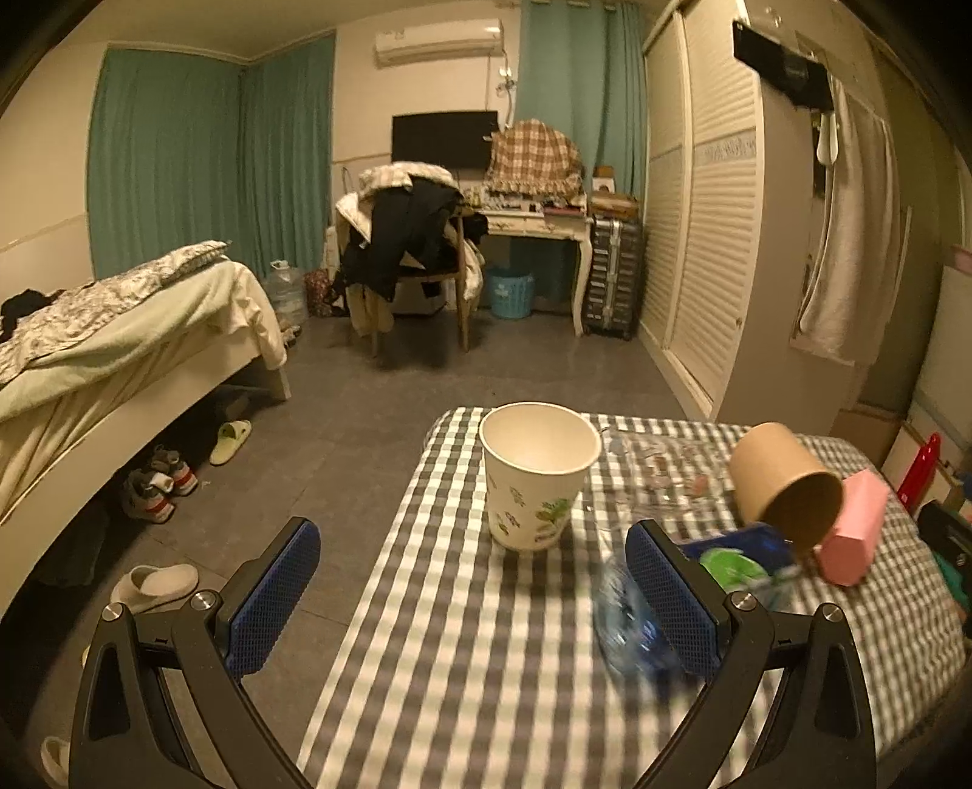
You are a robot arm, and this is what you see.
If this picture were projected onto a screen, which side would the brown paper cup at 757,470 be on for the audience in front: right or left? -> right
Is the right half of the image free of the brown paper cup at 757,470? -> no
